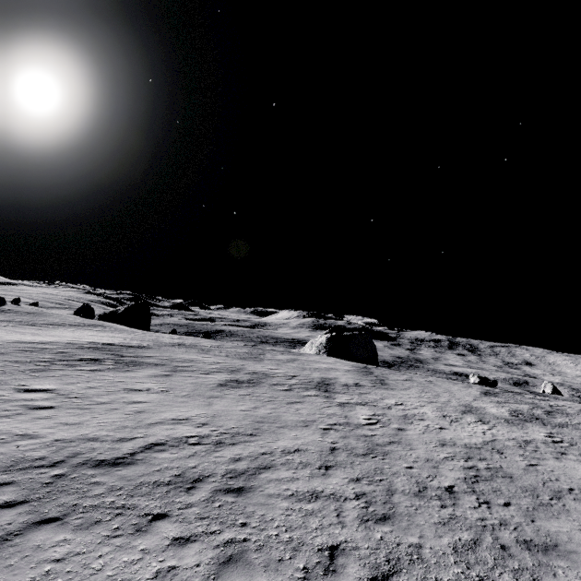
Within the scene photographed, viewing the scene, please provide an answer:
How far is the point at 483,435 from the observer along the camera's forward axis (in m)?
16.9

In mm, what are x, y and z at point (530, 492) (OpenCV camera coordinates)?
(8732, 7370, 10640)

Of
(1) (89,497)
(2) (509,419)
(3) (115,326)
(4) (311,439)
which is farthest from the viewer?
(3) (115,326)

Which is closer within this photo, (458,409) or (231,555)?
(231,555)

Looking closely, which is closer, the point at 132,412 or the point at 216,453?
the point at 216,453

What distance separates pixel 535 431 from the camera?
19.0 meters

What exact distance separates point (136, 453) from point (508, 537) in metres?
11.2

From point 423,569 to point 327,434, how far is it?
306 inches

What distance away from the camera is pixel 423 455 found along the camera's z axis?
1290 centimetres

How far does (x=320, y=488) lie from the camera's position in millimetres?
9116

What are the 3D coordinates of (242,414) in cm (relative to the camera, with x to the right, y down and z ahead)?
(-253, 655, 1541)

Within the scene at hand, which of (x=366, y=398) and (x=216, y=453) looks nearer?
(x=216, y=453)

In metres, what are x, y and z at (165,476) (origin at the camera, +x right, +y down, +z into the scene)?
(-3.68, 5.52, 8.70)

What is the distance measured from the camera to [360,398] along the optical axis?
2268cm

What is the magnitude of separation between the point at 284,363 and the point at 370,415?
17.9 m

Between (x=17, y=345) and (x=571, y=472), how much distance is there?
125 ft

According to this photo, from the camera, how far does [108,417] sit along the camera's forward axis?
1275cm

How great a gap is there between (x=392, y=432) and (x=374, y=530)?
8.79m

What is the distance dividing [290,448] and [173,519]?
5.68m

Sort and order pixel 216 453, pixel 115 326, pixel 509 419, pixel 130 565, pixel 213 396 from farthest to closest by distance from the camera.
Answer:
pixel 115 326 → pixel 509 419 → pixel 213 396 → pixel 216 453 → pixel 130 565

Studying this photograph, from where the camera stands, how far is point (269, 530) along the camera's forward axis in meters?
6.94

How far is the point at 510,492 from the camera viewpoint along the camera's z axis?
34.0 ft

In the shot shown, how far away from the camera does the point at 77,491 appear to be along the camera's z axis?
24.7 feet
